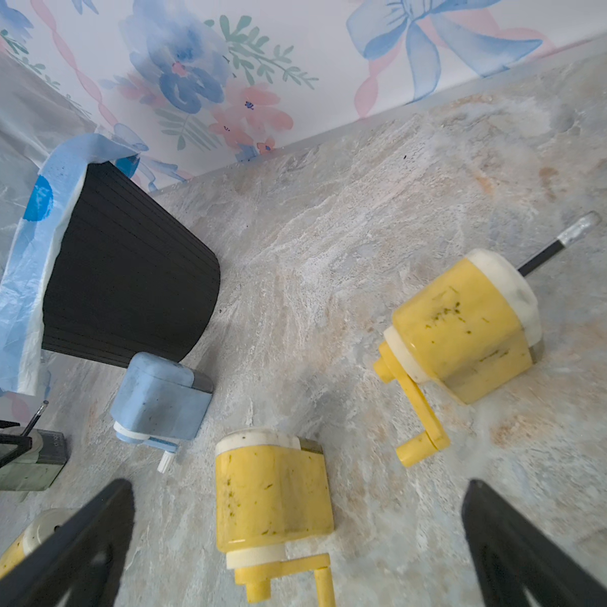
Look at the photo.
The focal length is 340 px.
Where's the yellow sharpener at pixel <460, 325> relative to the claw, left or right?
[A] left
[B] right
B
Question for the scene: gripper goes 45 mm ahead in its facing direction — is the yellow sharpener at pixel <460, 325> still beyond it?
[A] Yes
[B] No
A
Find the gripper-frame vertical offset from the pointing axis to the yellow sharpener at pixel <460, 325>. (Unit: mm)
up by 4 mm
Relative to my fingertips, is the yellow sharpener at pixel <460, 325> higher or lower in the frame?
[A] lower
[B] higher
B
